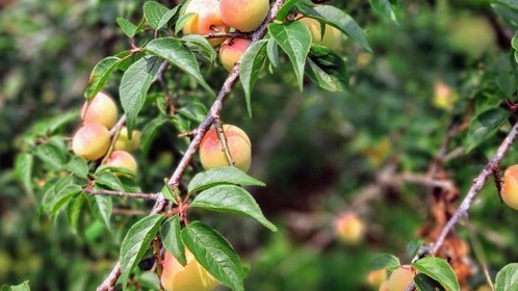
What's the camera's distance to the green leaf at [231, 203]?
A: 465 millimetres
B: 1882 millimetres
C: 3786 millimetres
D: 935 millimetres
A
